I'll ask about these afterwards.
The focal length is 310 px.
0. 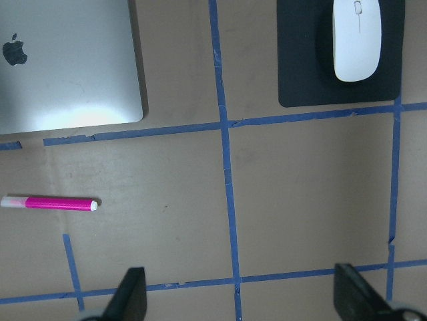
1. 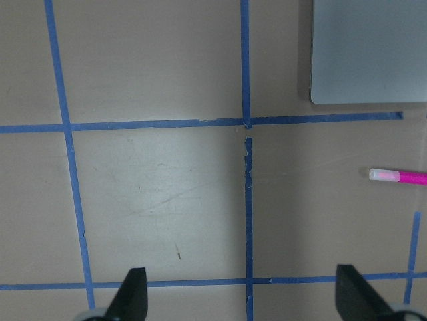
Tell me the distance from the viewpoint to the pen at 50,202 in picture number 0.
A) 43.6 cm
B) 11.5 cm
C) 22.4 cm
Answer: A
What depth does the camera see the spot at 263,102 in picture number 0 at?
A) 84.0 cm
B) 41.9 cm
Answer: B
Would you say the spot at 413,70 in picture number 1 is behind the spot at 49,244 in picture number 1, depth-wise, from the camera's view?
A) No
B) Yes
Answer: A
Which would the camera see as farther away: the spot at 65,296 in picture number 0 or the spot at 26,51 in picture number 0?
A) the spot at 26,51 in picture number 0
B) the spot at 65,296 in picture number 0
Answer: B
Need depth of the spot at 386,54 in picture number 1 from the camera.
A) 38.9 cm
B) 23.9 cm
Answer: A
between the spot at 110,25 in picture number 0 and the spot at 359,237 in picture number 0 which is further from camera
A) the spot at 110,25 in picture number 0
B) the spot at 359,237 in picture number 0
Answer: B
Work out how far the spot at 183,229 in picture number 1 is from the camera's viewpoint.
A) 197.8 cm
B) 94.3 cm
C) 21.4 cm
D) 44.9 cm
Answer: D
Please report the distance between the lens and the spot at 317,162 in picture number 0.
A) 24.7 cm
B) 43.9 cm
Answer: B
